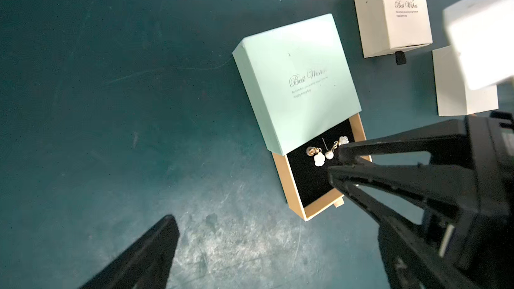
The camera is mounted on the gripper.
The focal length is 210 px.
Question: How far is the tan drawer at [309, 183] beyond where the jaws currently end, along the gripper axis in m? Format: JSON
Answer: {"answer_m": 0.090}

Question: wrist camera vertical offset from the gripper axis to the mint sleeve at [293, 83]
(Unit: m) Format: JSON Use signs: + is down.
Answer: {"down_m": -0.033}

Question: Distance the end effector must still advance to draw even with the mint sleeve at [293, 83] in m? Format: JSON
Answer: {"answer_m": 0.097}

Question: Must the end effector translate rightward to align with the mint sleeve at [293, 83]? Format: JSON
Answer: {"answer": true}

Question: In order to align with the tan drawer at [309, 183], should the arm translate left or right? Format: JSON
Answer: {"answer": "right"}

